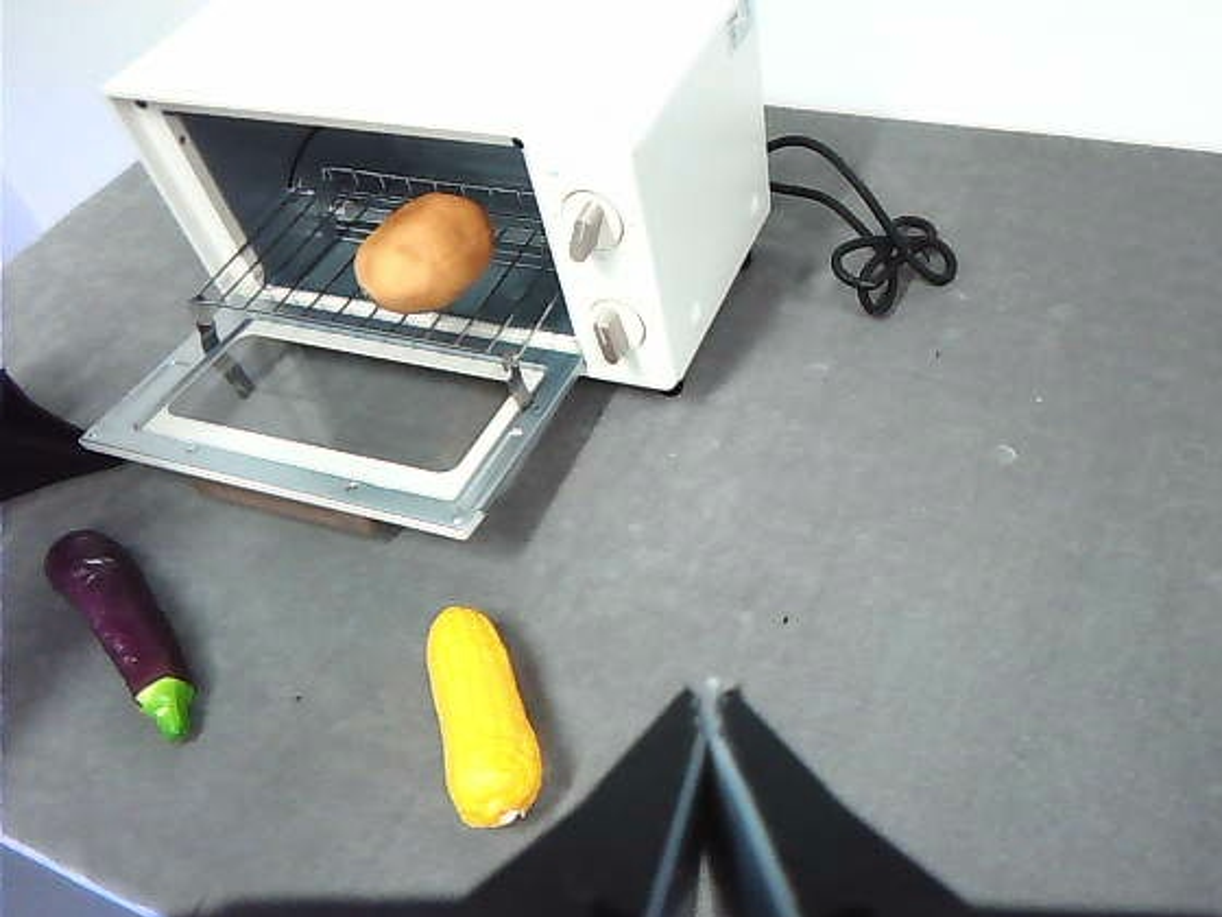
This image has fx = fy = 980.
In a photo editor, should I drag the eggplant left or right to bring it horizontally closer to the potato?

Right

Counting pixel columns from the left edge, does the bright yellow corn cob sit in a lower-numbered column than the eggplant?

No

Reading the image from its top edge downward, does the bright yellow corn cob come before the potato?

No

